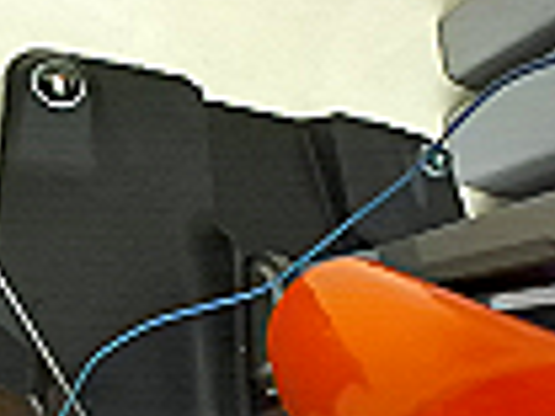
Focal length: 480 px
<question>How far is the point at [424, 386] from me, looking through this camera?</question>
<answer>Approx. 11.0 cm.</answer>
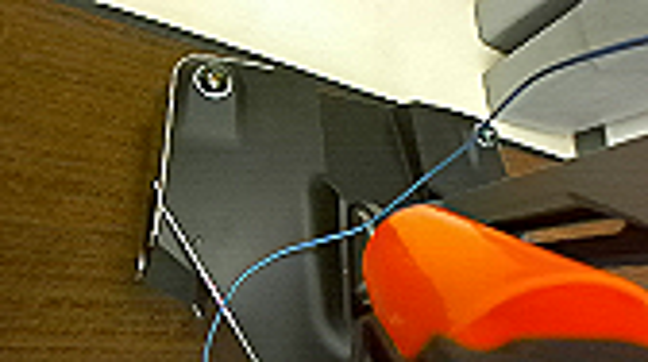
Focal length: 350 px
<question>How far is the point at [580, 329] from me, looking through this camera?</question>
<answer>Approx. 9.8 cm.</answer>
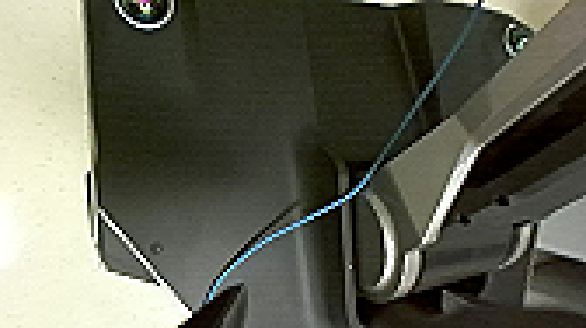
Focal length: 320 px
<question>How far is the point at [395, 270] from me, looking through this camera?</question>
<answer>Approx. 27.4 cm.</answer>
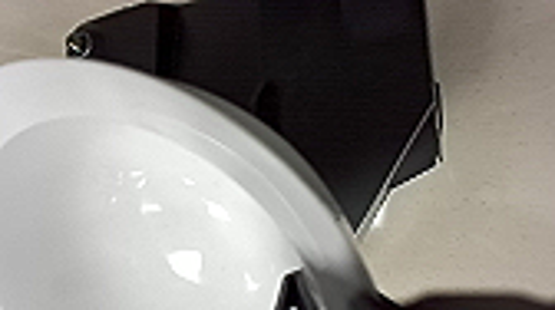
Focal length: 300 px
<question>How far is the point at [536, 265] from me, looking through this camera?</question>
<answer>Approx. 58.8 cm.</answer>
